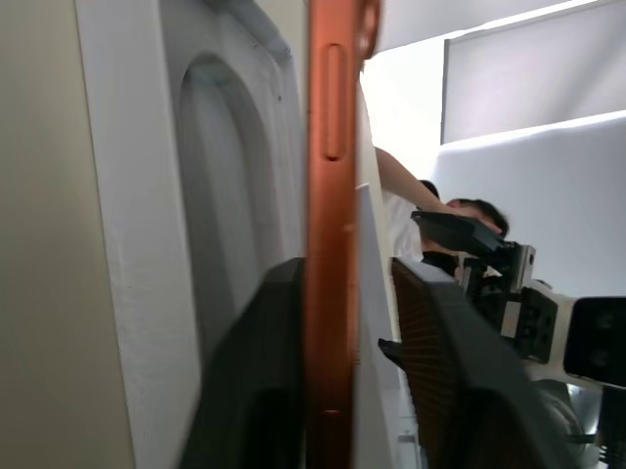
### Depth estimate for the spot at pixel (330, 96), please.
I'd say 0.066m.

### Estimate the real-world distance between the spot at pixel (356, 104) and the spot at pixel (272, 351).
Roughly 0.044m.

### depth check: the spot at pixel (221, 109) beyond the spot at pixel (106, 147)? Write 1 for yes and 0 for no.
1

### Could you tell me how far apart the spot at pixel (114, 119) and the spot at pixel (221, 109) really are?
They're about 0.059m apart.

